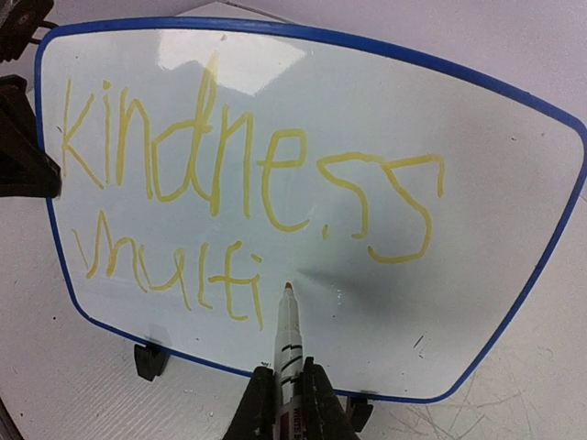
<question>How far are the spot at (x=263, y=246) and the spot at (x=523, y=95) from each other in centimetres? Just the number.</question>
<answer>13.8</answer>
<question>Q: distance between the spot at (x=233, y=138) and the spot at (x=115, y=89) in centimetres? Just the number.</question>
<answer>6.5</answer>
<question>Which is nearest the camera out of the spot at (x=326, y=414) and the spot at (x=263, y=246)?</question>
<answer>spot at (x=326, y=414)</answer>
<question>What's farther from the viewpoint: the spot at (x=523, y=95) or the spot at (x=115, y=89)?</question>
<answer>spot at (x=115, y=89)</answer>
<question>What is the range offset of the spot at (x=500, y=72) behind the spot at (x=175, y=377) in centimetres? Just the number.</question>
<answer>17.0</answer>
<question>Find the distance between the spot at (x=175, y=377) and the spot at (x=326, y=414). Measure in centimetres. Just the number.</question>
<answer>19.5</answer>
